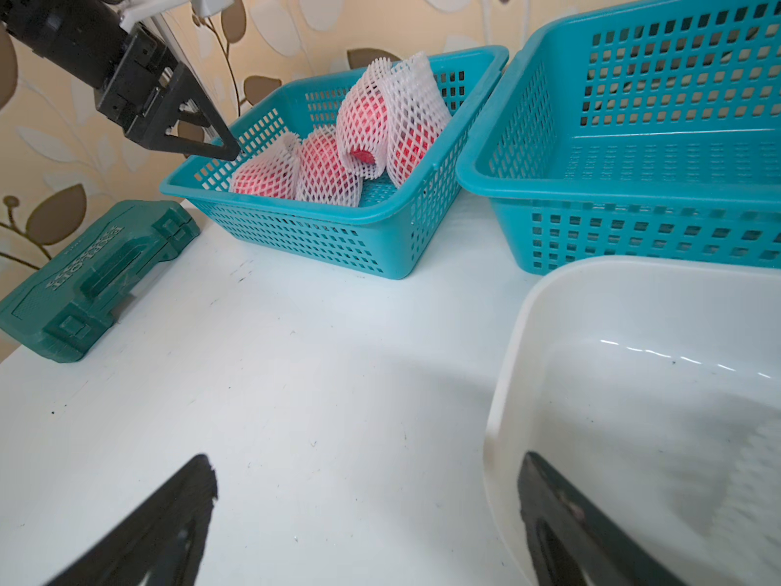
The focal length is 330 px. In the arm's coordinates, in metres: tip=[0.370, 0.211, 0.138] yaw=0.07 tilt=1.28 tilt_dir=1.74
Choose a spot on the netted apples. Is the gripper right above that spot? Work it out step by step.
Netted apples: at (324, 170)
Going straight down, the gripper lands at: (432, 555)
Offset right in the image ≈ -0.062 m
Offset up in the image ≈ 0.328 m
Image right, in the arm's axes = (cos(yaw), sin(yaw)) = (cos(0.07), sin(0.07)) = (0.998, 0.070)
Image up, in the arm's axes = (-sin(yaw), cos(yaw)) = (-0.070, 0.998)
Move = offset right × image right + offset up × image up = -0.062 × (0.998, 0.070) + 0.328 × (-0.070, 0.998) = (-0.085, 0.323) m
Target = tip + move = (0.370, 0.211) + (-0.085, 0.323) = (0.285, 0.534) m
Length of the move = √((-0.085)² + 0.323²) = 0.334 m
Lined up (within 0.02 m)? 0.334 ≥ 0.02, so no
